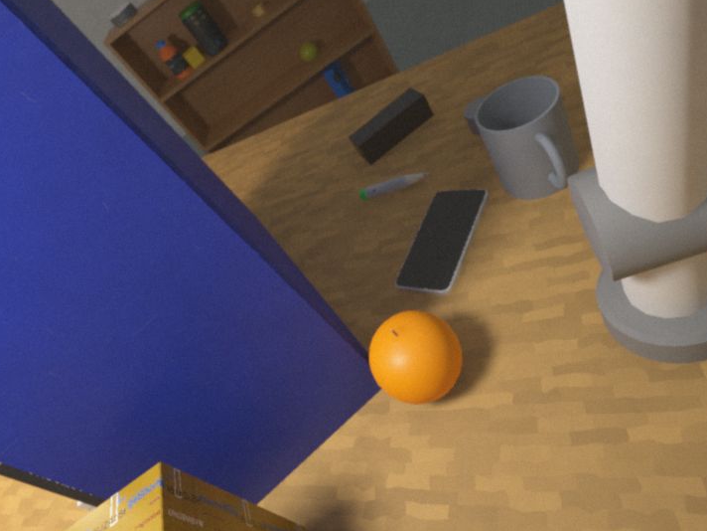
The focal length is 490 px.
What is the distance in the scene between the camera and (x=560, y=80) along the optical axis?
25.27 inches

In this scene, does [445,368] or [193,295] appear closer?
[193,295]

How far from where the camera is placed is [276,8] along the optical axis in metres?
1.52

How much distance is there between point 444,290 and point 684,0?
36.3 centimetres

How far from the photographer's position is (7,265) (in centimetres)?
27.8

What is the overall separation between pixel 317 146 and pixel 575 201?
1.925ft

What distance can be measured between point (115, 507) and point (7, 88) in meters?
0.26

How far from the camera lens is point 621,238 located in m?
0.30

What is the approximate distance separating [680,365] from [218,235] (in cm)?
35.5

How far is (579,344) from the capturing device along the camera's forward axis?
42.2cm

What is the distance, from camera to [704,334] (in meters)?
0.35

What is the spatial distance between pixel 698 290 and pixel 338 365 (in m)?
0.28

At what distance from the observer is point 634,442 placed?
0.36 m

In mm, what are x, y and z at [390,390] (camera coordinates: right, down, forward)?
(32, 108, 427)

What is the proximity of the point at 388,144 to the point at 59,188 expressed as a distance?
1.742ft

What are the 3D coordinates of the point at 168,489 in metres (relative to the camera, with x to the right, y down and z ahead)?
(-0.121, 0.147, 0.319)

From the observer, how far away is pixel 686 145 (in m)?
0.24

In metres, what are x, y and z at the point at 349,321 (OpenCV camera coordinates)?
(-0.005, 0.066, 0.572)

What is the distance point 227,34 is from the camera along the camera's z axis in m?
1.64
